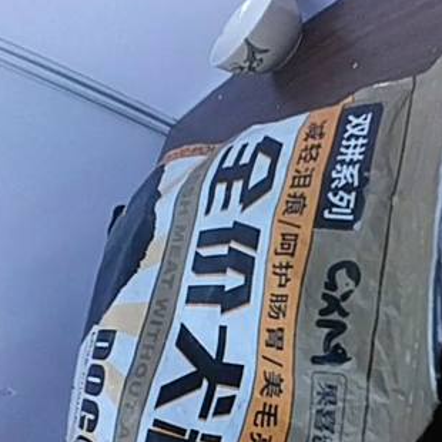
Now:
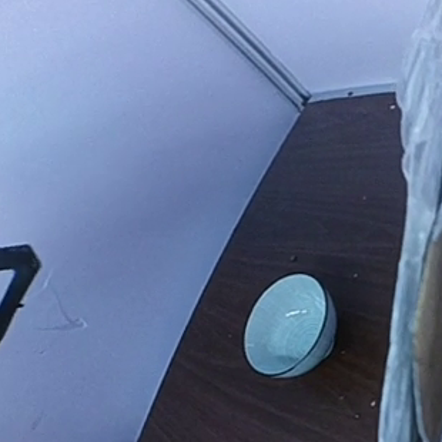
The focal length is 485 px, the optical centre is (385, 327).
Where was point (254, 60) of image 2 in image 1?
[114, 107]
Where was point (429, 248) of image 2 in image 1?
moved
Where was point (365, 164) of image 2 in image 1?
hidden
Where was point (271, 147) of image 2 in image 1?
hidden
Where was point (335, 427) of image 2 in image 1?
hidden
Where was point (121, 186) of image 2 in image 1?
[16, 256]
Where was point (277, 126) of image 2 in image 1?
[155, 160]
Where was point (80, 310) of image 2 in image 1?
[5, 377]
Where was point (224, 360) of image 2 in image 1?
hidden
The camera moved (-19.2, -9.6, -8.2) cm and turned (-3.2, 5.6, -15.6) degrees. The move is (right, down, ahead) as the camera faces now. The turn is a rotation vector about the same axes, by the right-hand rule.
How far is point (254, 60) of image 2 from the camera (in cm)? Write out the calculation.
Match in image 1: (114, 107)
Lens distortion: too large to triangulate
Depth ~ 70.8 cm
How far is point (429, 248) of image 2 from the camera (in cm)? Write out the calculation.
Match in image 1: it moved, so can't triangulate
Depth ~ 7.3 cm
